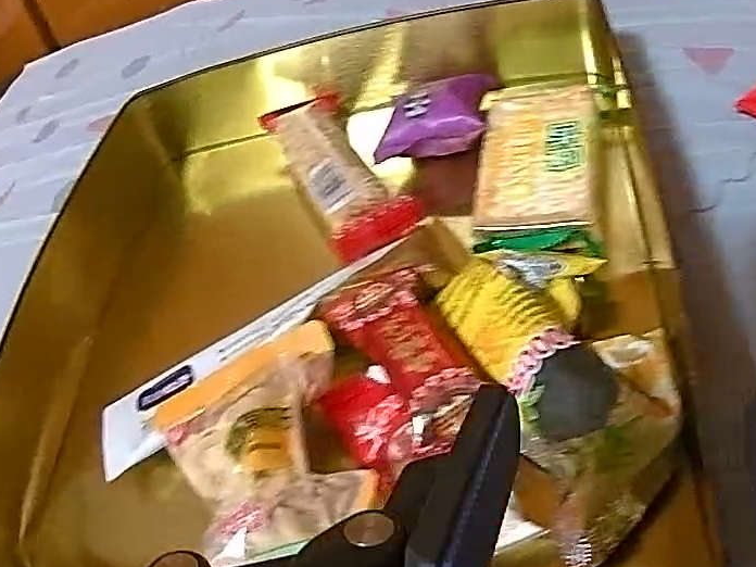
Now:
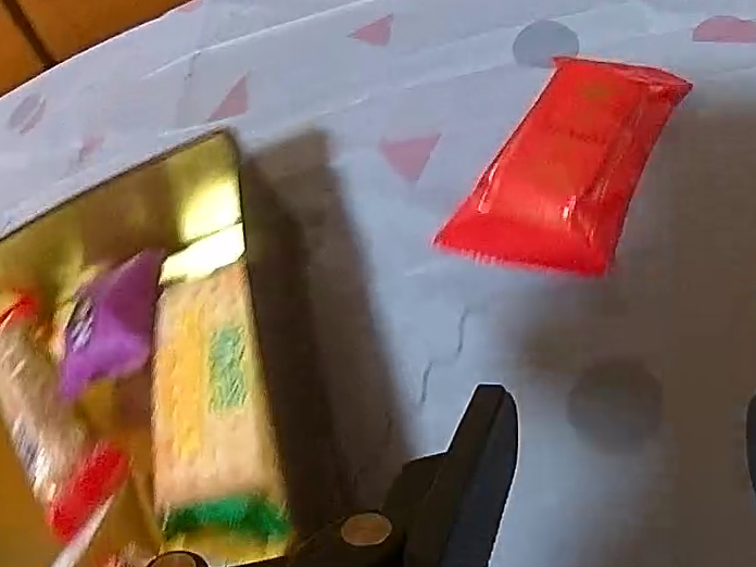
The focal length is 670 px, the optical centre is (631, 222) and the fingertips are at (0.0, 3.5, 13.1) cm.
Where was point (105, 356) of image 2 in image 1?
[440, 127]
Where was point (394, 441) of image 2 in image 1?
[692, 223]
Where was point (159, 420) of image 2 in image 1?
[483, 175]
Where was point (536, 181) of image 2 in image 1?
out of view
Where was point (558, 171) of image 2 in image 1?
out of view
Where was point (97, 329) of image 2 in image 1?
[435, 107]
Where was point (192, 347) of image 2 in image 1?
[528, 130]
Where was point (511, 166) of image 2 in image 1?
out of view
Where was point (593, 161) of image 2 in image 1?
out of view
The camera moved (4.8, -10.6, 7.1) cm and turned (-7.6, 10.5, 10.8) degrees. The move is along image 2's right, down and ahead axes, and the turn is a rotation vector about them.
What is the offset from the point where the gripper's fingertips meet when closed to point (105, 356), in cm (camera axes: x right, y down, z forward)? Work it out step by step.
Same point in image 1: (440, 127)
Lens distortion: too large to triangulate
Depth: about 18.7 cm
Right of the camera: about -19.4 cm
Down from the camera: about 5.0 cm
From the fingertips = (right, down, depth) - fingertips = (-19.4, 5.0, 18.7) - (0.0, 3.5, 13.1) = (-19.4, 1.5, 5.6) cm
Between the fingers? no
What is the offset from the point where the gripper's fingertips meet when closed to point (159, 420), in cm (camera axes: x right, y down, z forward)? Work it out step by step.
Same point in image 1: (483, 175)
Lens distortion: too large to triangulate
Depth: about 18.0 cm
Right of the camera: about -16.2 cm
Down from the camera: about 6.8 cm
From the fingertips = (right, down, depth) - fingertips = (-16.2, 6.8, 18.0) - (0.0, 3.5, 13.1) = (-16.2, 3.3, 4.9) cm
Between the fingers? no
